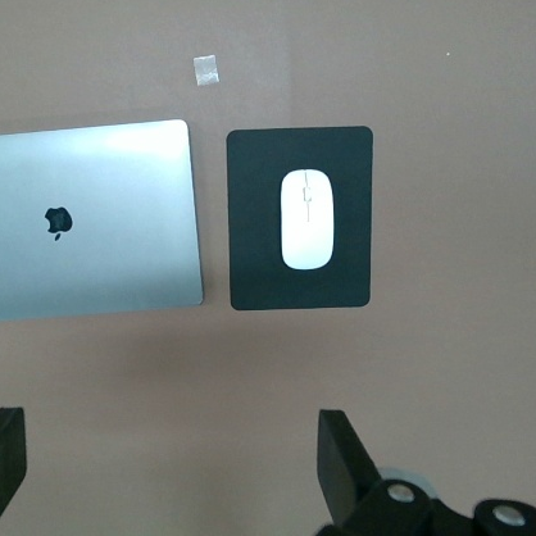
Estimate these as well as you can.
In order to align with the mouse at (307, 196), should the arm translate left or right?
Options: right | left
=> right
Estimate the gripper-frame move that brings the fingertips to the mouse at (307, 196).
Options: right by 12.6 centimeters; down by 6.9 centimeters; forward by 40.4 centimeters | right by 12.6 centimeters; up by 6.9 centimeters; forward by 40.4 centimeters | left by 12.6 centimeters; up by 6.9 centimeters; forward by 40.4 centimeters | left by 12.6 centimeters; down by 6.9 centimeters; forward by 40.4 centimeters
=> right by 12.6 centimeters; up by 6.9 centimeters; forward by 40.4 centimeters
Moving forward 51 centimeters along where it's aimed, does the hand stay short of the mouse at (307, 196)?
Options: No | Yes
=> No
